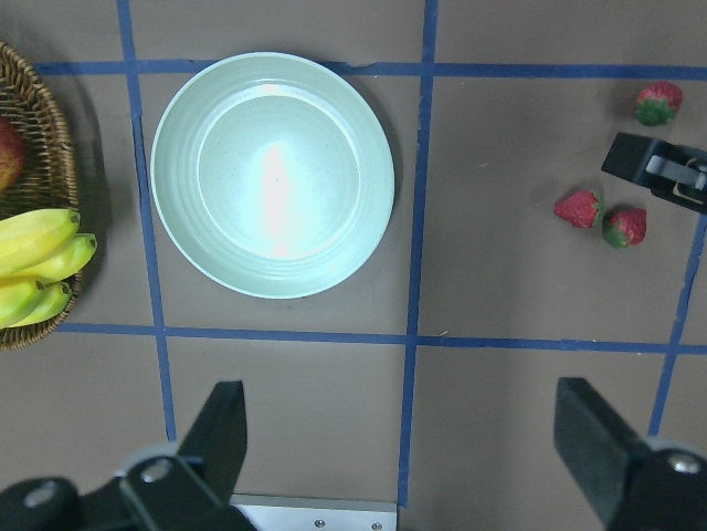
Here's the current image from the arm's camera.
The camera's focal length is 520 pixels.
Should the robot move its gripper left or right to line up with the plate @ x=271, y=165?
left
In the wrist camera's frame, what's the left/right, up/down and forward/back translation from the strawberry @ x=658, y=100 to the plate @ x=271, y=165?
left: 29.4 cm / down: 3.9 cm / forward: 4.8 cm
